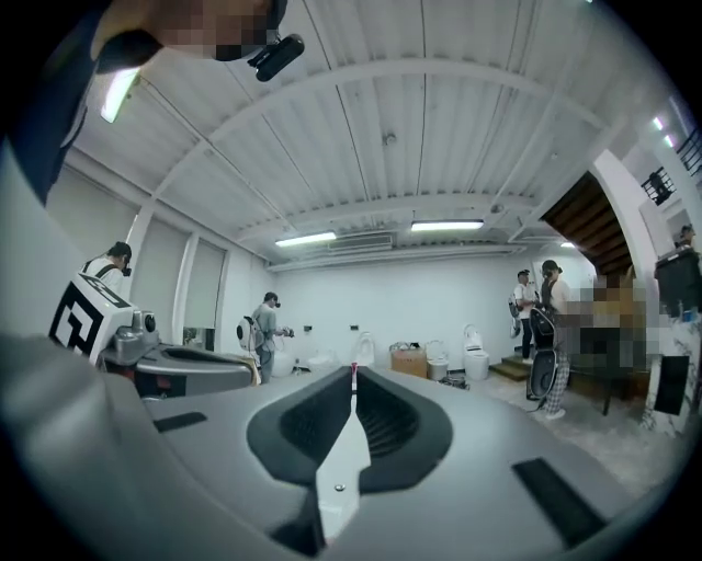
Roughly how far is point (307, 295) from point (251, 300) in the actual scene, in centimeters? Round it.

It comes to 136 cm.

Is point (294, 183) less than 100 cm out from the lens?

no

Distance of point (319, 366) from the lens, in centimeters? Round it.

305 cm from the camera.

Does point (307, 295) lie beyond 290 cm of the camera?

yes

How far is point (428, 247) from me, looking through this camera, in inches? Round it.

Depth: 134 in.

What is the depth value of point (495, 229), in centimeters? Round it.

About 288 cm.

